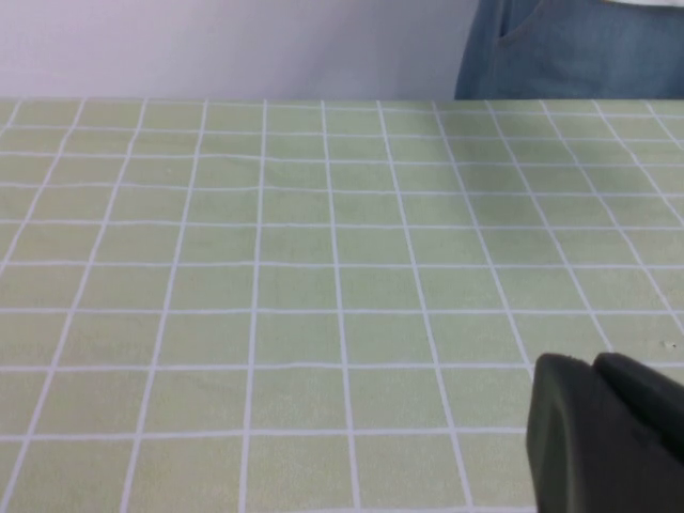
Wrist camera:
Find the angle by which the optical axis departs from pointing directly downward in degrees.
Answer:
51
